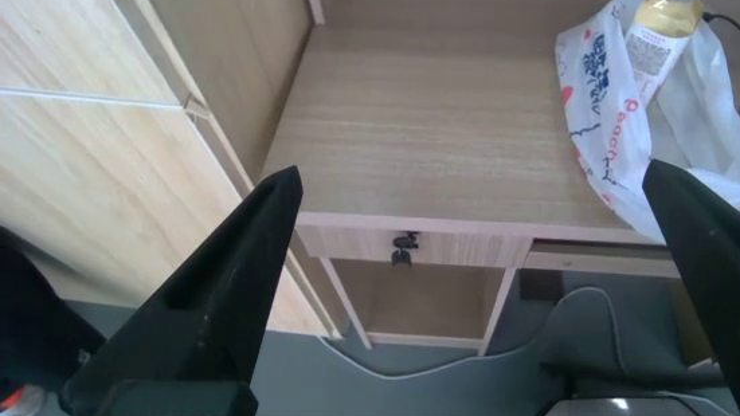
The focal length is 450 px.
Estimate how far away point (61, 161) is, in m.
0.516
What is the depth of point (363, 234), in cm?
51.9
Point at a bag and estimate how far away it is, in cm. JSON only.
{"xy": [712, 148], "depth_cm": 48.6}
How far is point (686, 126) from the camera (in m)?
0.523
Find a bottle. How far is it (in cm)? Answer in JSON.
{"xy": [669, 12], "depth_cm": 43.5}
